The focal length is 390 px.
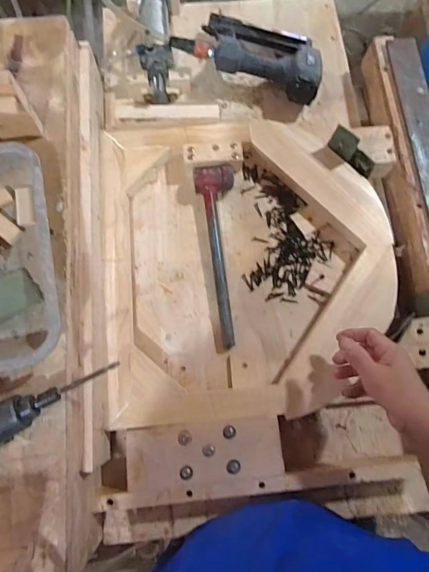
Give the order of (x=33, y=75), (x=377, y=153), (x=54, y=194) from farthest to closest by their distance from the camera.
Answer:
1. (x=377, y=153)
2. (x=33, y=75)
3. (x=54, y=194)

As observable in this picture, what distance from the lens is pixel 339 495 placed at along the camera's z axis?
1.986 feet

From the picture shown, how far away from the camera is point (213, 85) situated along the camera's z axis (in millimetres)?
779

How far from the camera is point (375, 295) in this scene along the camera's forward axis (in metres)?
0.64

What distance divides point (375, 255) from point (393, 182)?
15.1 centimetres

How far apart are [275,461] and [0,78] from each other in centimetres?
62.4

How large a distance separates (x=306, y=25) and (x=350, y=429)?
809mm

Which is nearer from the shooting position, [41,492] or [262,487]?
[41,492]

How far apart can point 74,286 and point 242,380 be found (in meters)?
0.30

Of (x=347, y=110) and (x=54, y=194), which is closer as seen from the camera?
(x=54, y=194)

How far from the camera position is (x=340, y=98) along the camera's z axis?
77.9 cm

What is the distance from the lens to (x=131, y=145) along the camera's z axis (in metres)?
0.70

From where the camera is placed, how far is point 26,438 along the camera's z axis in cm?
47.3

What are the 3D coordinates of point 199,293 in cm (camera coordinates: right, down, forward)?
(-2.6, 1.4, 67.0)

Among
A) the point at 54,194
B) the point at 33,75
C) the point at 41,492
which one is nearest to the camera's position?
the point at 41,492

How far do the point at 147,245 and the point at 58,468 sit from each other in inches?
14.83

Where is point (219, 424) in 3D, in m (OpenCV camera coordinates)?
(0.007, 0.210, 0.583)

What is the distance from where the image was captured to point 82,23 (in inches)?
74.03

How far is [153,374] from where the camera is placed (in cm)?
60.2

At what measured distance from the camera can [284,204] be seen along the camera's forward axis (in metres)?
0.72

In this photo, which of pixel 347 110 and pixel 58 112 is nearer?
pixel 58 112

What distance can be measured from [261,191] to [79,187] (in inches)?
12.71

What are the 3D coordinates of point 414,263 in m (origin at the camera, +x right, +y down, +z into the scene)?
(0.335, -0.038, 0.647)
